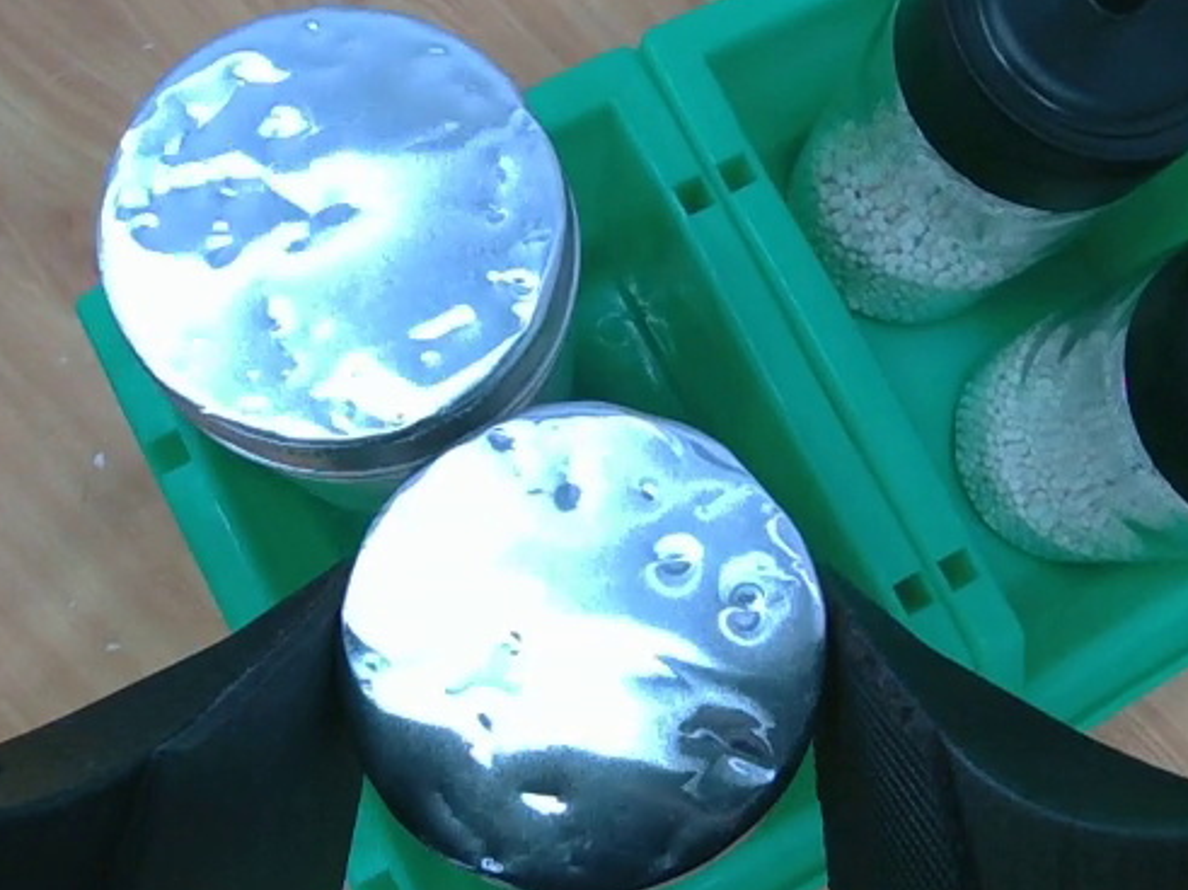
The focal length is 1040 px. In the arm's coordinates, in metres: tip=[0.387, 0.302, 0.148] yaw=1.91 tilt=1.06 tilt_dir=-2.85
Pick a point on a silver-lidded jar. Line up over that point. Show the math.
Silver-lidded jar: at (584, 593)
Going straight down, the gripper lands at: (587, 583)
Error right in the image: about -0.002 m
Error up in the image: about -0.003 m
Image right, in the arm's axes = (cos(yaw), sin(yaw)) = (cos(1.91), sin(1.91)) = (-0.333, 0.943)
Image up, in the arm's axes = (-sin(yaw), cos(yaw)) = (-0.943, -0.333)
Move = error right * image right + error up * image up = -0.002 * (-0.333, 0.943) + (-0.003) * (-0.943, -0.333) = (0.003, -0.001) m
Target = tip + move = (0.387, 0.302) + (0.003, -0.001) = (0.390, 0.301) m
Length of the move = sqrt(0.003^2 + (-0.001)^2) = 0.003 m
Lined up before moving (within 0.02 m)? 0.003 < 0.02, so yes
